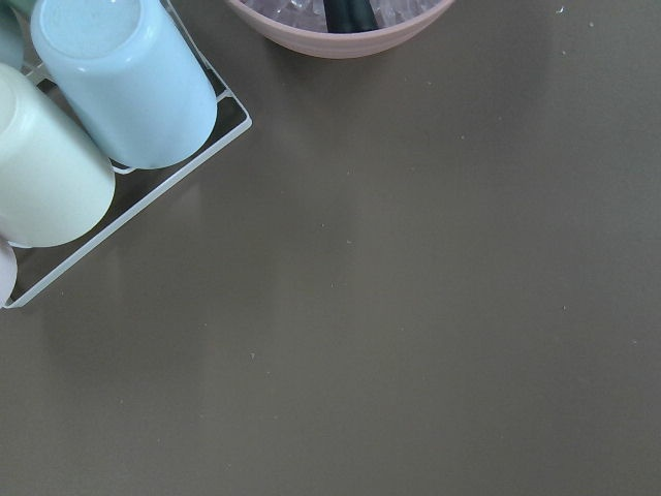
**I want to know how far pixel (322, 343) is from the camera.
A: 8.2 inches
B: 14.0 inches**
B

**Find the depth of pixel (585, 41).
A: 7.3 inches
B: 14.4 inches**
B

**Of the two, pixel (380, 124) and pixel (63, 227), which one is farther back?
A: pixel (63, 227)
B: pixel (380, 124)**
B

